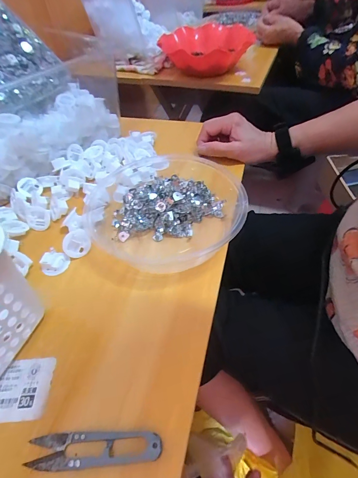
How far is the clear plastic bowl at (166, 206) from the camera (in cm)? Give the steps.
Endpoints: (84, 214), (247, 214)
Real size ≈ 21.5 cm
Apparent size = 247 − 84 = 163 px
Focal length ≈ 270 px
Distance = focal length × real size / apparent size = 270 × 21.5 / 163 = 35.6 cm
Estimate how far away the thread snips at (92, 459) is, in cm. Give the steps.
Endpoints: (23, 464), (161, 452)
Real size ≈ 10.4 cm
Apparent size = √((161 − 23)² + (464 − 452)²) = 139 px
Distance = focal length × real size / apparent size = 270 × 10.4 / 139 = 20.2 cm
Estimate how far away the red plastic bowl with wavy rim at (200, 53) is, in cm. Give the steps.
Endpoints: (162, 50), (255, 36)
Real size ≈ 23.4 cm
Apparent size = √((255 − 162)² + (50 − 36)²) = 94 px
Distance = focal length × real size / apparent size = 270 × 23.4 / 94 = 67.2 cm
